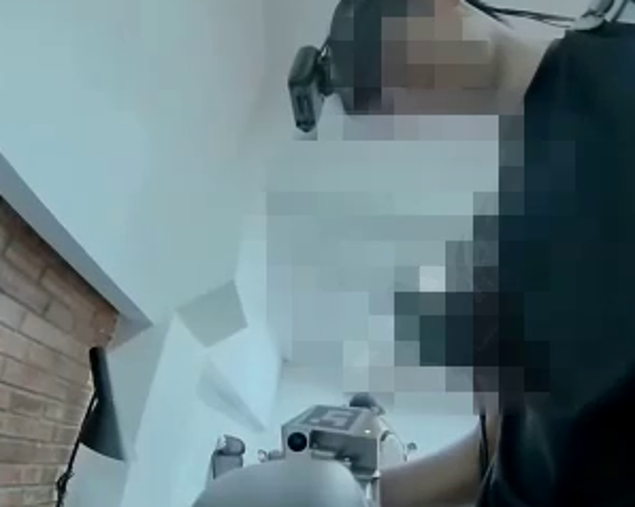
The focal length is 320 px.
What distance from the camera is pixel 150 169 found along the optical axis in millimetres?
808

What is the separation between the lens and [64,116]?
0.48 metres

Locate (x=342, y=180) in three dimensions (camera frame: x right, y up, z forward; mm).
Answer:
(107, 322, 1463)

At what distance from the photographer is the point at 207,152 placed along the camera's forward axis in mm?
1189

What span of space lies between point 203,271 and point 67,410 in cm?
59.2

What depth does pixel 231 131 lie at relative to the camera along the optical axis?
1.43 meters

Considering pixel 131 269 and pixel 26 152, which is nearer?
pixel 26 152

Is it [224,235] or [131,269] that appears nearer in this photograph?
[131,269]

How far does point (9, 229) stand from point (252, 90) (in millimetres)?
1453

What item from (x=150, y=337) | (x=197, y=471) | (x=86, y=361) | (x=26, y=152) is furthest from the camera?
(x=197, y=471)

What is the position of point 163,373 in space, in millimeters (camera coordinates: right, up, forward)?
(-476, -351, 861)

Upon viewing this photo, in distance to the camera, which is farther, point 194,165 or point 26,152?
point 194,165

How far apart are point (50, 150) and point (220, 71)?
0.89 meters

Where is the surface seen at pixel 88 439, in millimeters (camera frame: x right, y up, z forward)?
(-489, -367, 493)

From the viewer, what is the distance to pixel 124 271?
72.6 cm

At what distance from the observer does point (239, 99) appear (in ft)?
4.89

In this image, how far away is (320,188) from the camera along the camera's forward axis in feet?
4.67

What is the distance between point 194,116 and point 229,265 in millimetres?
509

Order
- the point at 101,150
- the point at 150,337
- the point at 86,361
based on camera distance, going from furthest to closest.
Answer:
the point at 150,337, the point at 86,361, the point at 101,150

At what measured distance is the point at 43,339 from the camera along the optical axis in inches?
22.86

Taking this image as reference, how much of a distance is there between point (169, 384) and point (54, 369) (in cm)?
38.1

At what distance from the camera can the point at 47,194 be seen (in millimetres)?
464

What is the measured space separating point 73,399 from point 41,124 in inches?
27.57
